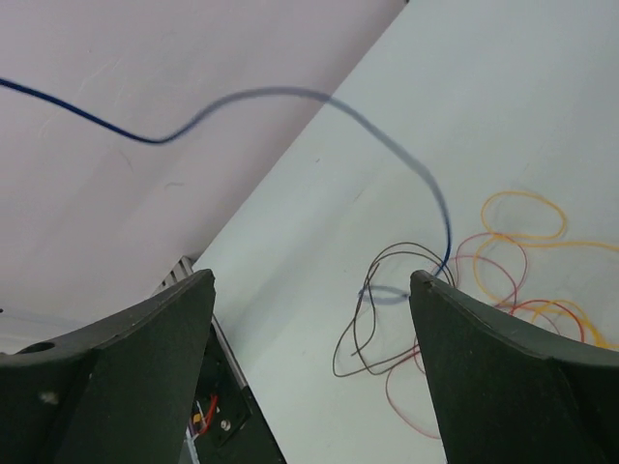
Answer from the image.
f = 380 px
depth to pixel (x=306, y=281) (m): 0.56
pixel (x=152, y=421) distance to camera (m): 0.09
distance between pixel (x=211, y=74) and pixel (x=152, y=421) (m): 0.67
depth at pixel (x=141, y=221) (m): 0.73
